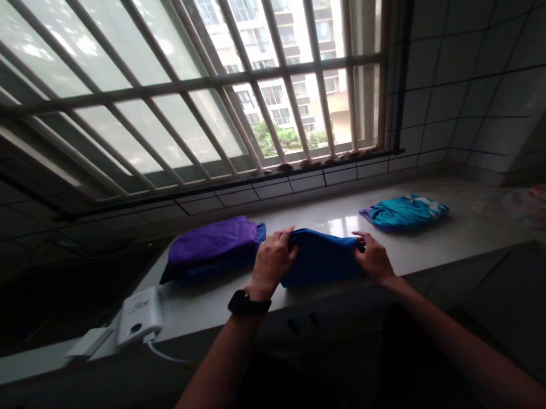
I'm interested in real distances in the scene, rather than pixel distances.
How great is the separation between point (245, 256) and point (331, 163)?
551 millimetres

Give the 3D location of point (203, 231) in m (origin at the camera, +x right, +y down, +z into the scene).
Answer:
(-0.196, 0.108, 0.588)

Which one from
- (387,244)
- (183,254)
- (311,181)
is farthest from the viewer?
(311,181)

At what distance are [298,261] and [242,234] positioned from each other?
21.5cm

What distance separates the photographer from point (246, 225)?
0.576 metres

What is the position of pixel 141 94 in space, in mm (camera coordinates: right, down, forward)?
(-335, -388, 590)

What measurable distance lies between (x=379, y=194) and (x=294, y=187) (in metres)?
0.362

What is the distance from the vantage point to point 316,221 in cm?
72.8

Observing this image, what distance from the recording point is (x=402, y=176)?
2.329 ft

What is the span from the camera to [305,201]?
75.3cm

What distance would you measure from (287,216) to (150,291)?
489mm

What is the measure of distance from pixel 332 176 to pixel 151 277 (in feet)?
2.493

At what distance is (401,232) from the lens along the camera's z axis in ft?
1.521

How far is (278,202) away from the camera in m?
0.784

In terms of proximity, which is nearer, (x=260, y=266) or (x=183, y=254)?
(x=260, y=266)

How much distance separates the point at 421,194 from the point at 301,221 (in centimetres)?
50.8

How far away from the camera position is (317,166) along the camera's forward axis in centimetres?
71.4

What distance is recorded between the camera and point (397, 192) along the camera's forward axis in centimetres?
64.7

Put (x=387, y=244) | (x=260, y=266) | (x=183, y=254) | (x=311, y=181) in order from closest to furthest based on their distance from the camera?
(x=260, y=266)
(x=387, y=244)
(x=183, y=254)
(x=311, y=181)

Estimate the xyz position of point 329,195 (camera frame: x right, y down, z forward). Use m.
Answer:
(0.243, -0.053, 0.748)

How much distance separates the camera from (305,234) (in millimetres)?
372
